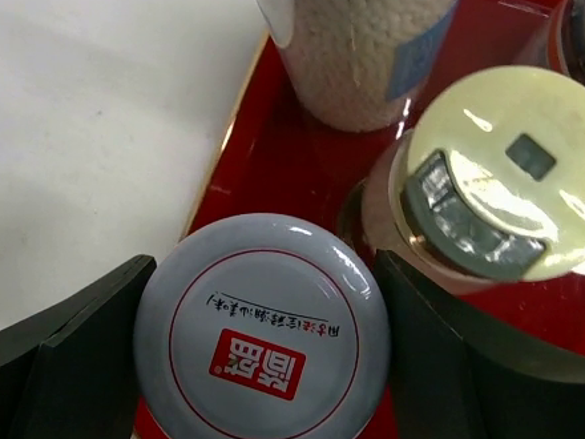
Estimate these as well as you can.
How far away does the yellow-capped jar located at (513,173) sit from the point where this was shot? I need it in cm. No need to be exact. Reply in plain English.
Close to 11 cm.

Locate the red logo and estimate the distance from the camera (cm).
(261,354), 11 cm

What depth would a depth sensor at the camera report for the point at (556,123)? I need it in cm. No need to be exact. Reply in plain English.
I'd estimate 11 cm.

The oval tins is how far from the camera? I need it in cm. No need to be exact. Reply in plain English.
I can't tell, because I don't see any oval tins.

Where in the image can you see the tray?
(294,153)

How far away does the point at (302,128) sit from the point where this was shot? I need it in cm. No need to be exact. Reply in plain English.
23 cm from the camera.

